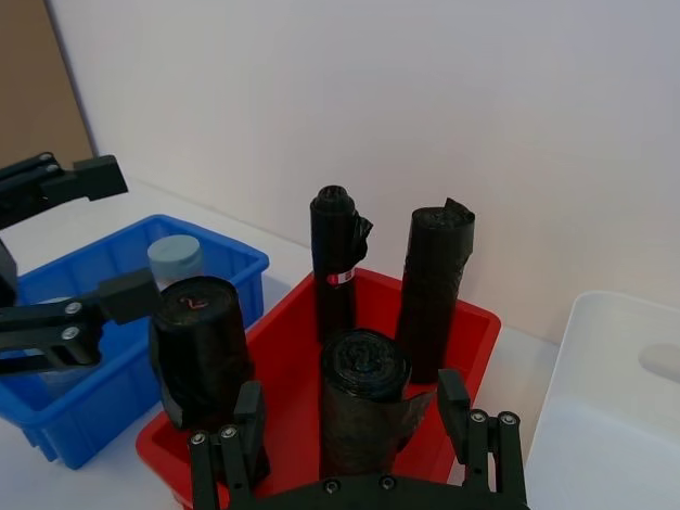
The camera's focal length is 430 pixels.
What is the distance between the camera and point x=298, y=315 (cm)? Answer in a sentence.

The distance from the camera to point x=298, y=315 is 39.3 cm.

Let me know whether point x=619, y=167 is farther from the camera than 14 cm.

yes

How far is point x=624, y=157 from where the picture was taken (cm)? Answer in a sentence.

In camera coordinates, point x=624, y=157 has a depth of 32.8 cm.

Please verify whether the lens is less than 50 cm from point x=220, y=224.

no

Which is farther away in this picture, point x=56, y=68 or the white box at x=625, y=430? Answer in a sentence.

In terms of distance to the camera, between point x=56, y=68 and the white box at x=625, y=430 the larger belongs to point x=56, y=68.

How far off is point x=215, y=395 from whoever took this picture (cm)? Answer in a sentence.

From where the picture was taken, point x=215, y=395 is about 24.0 cm away.

depth of point x=406, y=92
Measure in cm. Answer in a sentence.

Point x=406, y=92 is at a depth of 40.4 cm.

